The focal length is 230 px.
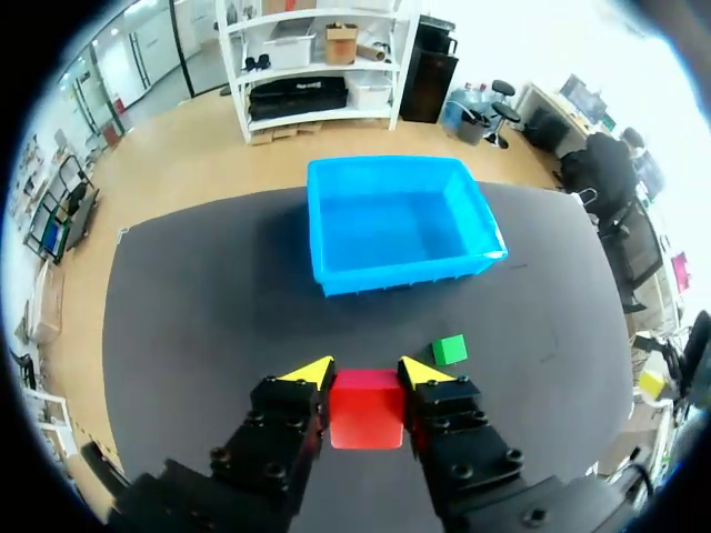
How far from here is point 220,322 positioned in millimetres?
253

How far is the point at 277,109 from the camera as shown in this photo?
1.255 metres

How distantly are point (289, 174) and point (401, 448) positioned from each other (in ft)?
4.697

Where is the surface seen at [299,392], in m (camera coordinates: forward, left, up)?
(0.075, 0.024, -0.044)

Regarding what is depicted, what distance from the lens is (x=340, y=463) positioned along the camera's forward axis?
19.9 centimetres

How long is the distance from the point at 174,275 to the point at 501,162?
2.201 meters

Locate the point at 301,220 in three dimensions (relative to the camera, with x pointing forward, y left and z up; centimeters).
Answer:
(32.3, 9.3, 7.4)

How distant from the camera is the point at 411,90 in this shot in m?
1.359

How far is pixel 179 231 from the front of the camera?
29.1cm

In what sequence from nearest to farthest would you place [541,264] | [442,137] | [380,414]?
[380,414] → [541,264] → [442,137]

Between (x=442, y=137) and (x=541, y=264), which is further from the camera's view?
(x=442, y=137)

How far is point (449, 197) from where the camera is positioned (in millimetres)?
352

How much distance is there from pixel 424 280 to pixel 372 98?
63.01 inches

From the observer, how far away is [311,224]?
0.771 feet

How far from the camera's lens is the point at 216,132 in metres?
1.439

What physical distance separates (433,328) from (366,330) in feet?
0.278

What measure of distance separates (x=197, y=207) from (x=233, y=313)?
0.704 feet

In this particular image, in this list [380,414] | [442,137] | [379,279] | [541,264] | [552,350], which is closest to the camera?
[380,414]

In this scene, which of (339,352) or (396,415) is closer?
(396,415)

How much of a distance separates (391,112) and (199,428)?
6.259 feet

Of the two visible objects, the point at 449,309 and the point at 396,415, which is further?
the point at 449,309

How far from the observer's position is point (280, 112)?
4.215 ft

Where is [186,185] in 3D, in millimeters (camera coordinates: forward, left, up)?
(1204, 1269, 605)
